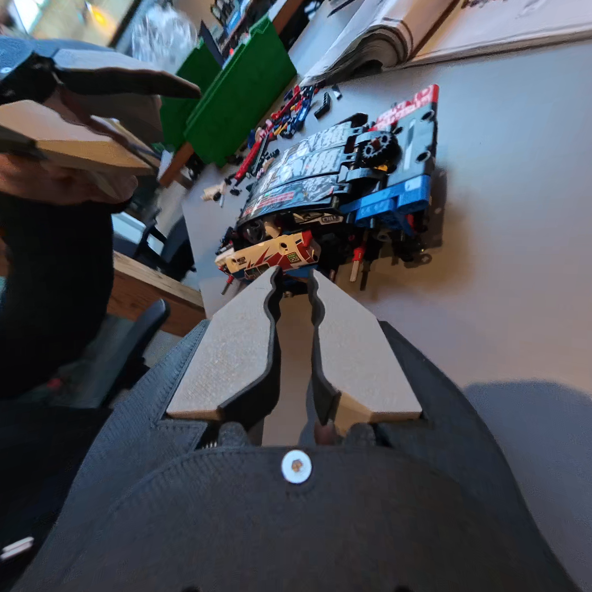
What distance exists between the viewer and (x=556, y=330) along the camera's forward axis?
10.3 centimetres

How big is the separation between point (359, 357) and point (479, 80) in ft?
0.806

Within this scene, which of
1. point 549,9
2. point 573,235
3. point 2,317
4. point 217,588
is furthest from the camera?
point 2,317

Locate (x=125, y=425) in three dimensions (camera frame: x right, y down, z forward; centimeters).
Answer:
(-4.1, 3.2, 6.0)

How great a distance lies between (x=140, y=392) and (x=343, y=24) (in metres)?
0.691

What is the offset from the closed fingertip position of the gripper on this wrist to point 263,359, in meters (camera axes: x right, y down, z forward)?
(-0.010, 0.034, -0.075)

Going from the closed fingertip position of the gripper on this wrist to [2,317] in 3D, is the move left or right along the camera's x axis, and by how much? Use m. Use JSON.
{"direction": "left", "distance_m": 0.350}

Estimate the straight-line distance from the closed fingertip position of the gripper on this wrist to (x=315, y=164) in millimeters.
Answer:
80

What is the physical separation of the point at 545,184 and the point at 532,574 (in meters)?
0.164

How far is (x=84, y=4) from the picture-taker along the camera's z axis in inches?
158.44

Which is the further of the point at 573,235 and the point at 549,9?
the point at 549,9

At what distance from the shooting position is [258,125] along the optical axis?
0.576 metres

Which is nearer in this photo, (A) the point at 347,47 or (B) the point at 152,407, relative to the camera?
(B) the point at 152,407

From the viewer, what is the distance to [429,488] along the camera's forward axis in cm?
4.7

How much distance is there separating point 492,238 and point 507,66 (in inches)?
5.76

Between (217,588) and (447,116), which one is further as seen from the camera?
(447,116)

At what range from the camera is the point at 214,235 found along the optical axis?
0.441m

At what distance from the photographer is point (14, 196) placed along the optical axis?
0.207 m

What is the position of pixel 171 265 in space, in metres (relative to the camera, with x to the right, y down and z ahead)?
(-0.699, -0.169, 1.396)

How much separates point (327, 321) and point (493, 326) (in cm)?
8.5

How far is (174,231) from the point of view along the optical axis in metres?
1.626

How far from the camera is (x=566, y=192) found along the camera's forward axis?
121 millimetres

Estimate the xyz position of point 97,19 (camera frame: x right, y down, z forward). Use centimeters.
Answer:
(-330.1, -460.4, 413.2)

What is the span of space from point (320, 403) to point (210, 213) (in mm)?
526

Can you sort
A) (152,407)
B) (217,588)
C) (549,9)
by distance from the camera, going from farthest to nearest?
(549,9)
(152,407)
(217,588)

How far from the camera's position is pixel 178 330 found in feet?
3.694

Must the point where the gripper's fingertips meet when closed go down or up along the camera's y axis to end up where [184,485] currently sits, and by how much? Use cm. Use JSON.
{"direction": "down", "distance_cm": 5.0}
